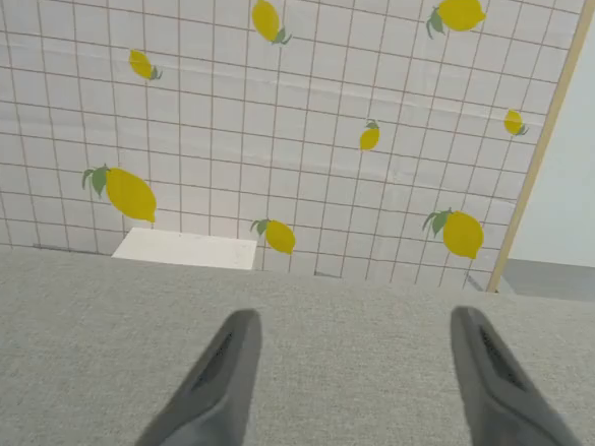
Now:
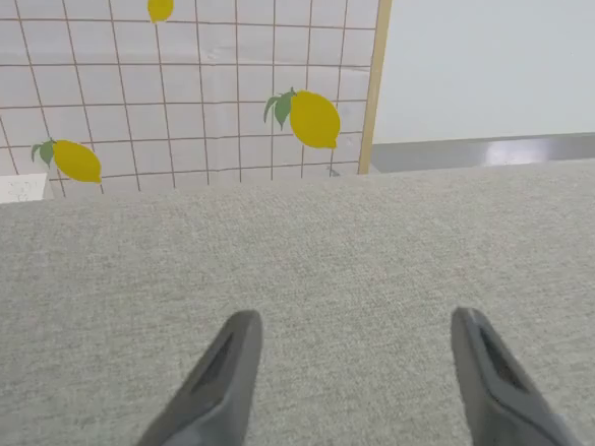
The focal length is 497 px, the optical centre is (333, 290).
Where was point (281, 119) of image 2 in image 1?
[436, 229]
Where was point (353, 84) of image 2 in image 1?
[500, 212]
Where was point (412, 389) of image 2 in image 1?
hidden
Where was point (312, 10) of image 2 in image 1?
[479, 155]
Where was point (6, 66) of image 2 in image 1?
[254, 165]
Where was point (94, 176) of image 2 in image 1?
[288, 249]
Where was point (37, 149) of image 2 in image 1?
[256, 224]
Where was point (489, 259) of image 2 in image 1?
[588, 364]
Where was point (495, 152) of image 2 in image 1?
out of view
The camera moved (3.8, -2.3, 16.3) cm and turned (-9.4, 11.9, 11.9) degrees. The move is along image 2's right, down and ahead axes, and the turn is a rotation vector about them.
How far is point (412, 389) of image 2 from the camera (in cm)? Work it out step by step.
In image 1: hidden, so can't triangulate
Estimated depth: about 14.3 cm
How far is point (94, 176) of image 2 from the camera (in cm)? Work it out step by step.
In image 1: (288, 249)
Lens distortion: small
Without the rotation = (288, 249) rotated by (9.4, -11.9, -11.9) degrees = (161, 184)
Shift in x = 161 - 94 = 67 px
Pixels from centre = 161 - 333 = -172 px
Depth = (focal length * move right - pixels from centre * move ahead) / shift = (497 * 3.8 - (-172) * 16.3) / 67 = (1888.6 - (-2803.6)) / 67 = 4692.2 / 67 = 70.0 cm
